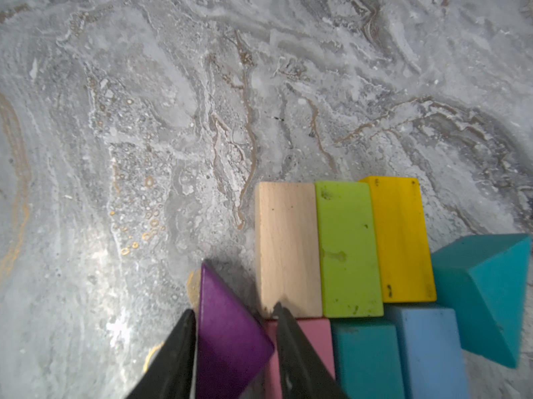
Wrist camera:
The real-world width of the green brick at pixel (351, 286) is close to 2.9 cm.
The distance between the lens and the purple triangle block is 8.4 cm.
